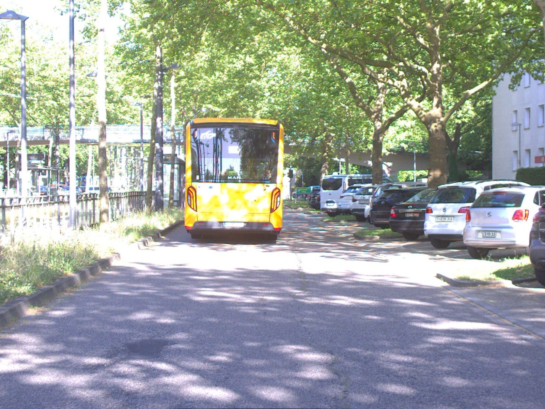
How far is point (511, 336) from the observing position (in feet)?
39.3

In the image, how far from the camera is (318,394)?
850 cm

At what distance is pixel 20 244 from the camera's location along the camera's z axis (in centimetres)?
1912

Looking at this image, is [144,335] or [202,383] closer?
[202,383]

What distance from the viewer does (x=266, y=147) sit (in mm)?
29442

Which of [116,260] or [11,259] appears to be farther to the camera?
[116,260]

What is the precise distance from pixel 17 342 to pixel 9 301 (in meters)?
2.29

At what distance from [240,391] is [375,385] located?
3.54 ft

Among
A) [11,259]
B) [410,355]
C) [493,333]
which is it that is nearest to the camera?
[410,355]

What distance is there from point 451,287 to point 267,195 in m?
12.1

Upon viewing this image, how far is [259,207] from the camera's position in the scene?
29.5m

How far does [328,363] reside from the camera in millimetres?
9923

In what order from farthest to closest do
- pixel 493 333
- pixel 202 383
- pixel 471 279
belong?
pixel 471 279 > pixel 493 333 > pixel 202 383

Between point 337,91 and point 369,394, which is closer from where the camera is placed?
point 369,394

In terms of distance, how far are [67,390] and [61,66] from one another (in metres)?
68.7

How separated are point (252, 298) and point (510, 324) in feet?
12.5

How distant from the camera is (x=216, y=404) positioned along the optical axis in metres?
8.03

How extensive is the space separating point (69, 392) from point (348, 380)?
2193 mm

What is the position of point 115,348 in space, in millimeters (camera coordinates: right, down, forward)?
(-1440, 1317, 10707)

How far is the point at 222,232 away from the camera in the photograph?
102 ft

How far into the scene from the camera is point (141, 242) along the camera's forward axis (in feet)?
86.1

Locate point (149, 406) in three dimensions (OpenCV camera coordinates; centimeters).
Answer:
(-83, 136, 792)

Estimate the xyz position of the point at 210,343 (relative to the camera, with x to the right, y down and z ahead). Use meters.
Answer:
(-0.59, 1.31, 11.14)
